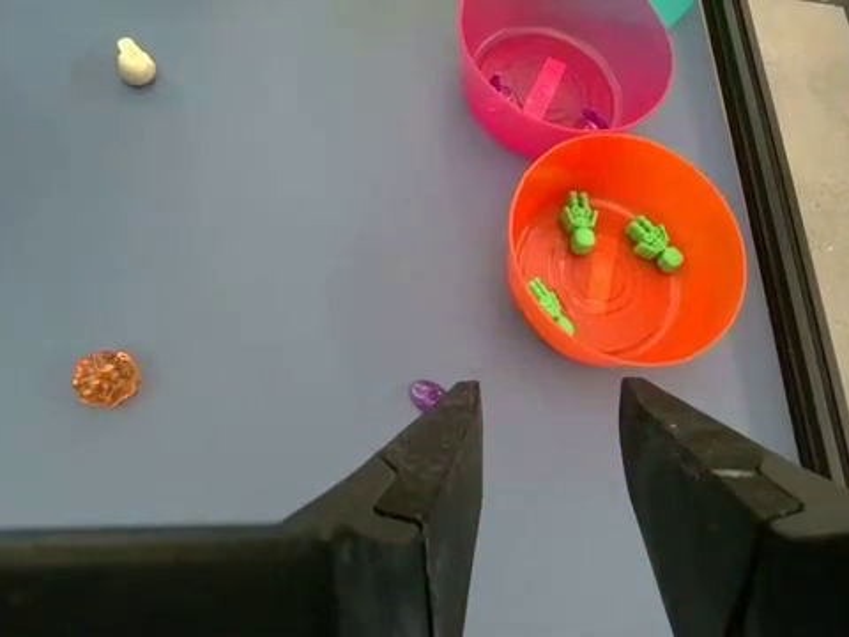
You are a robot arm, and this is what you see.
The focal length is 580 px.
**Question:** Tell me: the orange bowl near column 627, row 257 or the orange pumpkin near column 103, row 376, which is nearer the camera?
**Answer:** The orange pumpkin.

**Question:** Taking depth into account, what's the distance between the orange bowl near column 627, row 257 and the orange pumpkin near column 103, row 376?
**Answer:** Straight line: 9.9in.

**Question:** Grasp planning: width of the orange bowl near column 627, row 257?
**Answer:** Around 4.5in, I'd say.

